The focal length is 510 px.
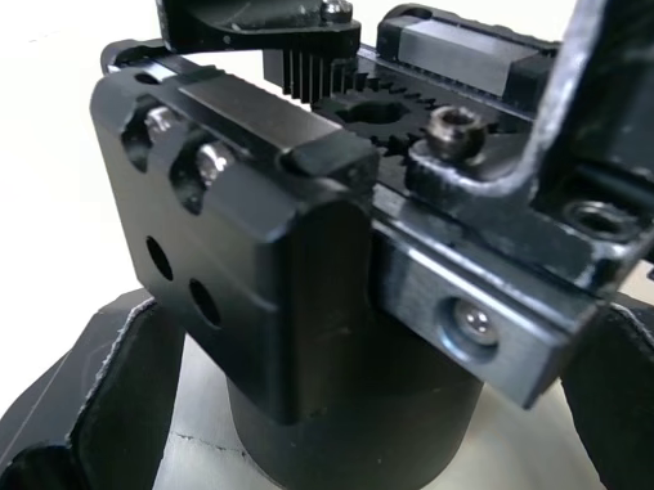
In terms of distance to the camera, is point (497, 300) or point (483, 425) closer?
point (497, 300)

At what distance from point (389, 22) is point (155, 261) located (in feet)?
0.161

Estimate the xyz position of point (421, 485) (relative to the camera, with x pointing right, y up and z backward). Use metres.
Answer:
(0.017, -0.043, -0.088)

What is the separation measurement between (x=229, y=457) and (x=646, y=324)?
0.238ft

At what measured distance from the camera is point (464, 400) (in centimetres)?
7.9

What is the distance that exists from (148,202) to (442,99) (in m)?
0.041

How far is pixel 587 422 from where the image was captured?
3.13 inches

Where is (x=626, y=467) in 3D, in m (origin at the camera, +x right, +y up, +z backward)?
(0.042, -0.031, -0.070)

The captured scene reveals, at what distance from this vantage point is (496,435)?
96 mm

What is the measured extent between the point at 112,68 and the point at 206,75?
1.4 centimetres

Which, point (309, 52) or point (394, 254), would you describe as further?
point (309, 52)

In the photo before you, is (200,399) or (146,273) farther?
(200,399)

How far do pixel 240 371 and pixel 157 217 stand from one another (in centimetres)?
2.1

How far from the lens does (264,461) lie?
0.289ft

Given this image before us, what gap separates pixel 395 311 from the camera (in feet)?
0.188

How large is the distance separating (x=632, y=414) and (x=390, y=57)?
63mm

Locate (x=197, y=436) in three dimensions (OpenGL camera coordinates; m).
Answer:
(-0.025, -0.037, -0.096)

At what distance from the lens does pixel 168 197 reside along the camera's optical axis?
5.7cm

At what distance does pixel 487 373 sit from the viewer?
52 millimetres

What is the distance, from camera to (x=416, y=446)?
0.079 meters

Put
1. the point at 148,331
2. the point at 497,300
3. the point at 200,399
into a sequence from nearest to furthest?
the point at 497,300, the point at 148,331, the point at 200,399

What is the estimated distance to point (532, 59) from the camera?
65 millimetres

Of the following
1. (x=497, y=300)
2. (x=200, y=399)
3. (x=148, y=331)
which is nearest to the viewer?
(x=497, y=300)
